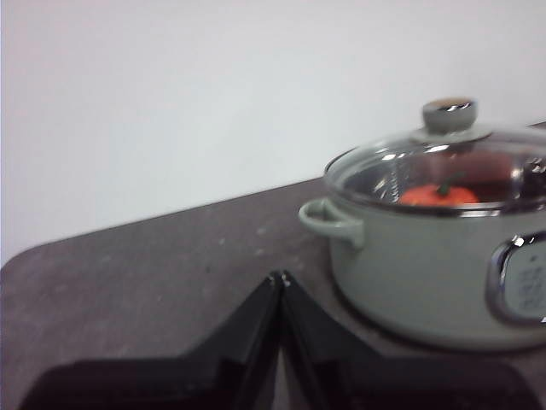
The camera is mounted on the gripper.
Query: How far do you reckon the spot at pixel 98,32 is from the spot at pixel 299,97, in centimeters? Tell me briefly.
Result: About 38.7 cm, straight-line.
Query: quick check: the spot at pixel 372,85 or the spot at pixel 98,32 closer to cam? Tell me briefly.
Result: The closer one is the spot at pixel 98,32.
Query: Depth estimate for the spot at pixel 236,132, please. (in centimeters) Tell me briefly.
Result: 79.5 cm, roughly.
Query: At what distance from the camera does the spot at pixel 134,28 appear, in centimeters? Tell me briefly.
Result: Close to 69.3 cm.
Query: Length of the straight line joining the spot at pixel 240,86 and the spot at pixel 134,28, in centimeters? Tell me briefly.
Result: Straight line: 21.1 cm.
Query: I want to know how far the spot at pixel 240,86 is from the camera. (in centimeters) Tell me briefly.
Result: 76.5 cm from the camera.
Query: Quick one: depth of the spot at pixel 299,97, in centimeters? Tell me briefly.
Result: The depth is 80.1 cm.
